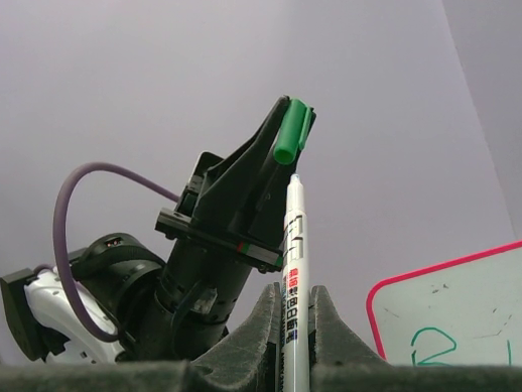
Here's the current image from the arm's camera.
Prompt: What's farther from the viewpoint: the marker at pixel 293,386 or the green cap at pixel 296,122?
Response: green cap

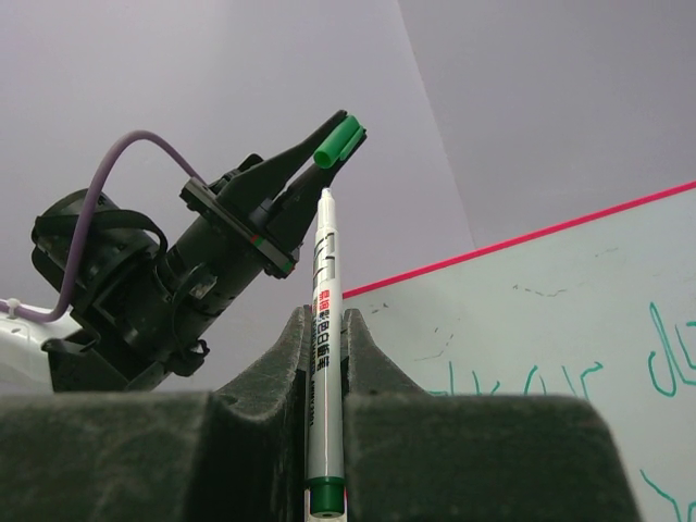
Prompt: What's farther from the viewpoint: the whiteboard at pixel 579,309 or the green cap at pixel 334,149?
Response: whiteboard

